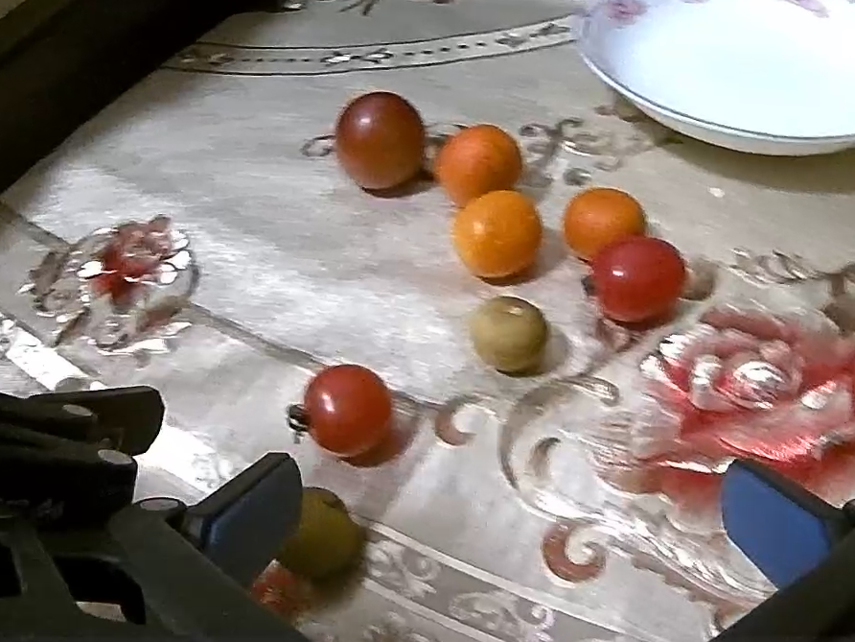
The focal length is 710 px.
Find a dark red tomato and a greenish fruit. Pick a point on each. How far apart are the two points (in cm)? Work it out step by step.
Dark red tomato: at (379, 142), depth ≈ 28.3 cm
Greenish fruit: at (509, 334), depth ≈ 22.4 cm
Difference across the image ≈ 9.2 cm
Depth difference = 28.3 - 22.4 = 5.9 cm
Distance = sqrt(difference across the image^2 + depth difference^2) = sqrt(9.2^2 + 5.9^2) = 10.9 cm
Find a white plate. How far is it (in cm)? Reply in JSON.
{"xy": [752, 66], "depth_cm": 34.6}
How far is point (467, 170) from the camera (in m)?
0.273
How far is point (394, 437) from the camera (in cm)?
22.1
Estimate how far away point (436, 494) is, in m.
0.207
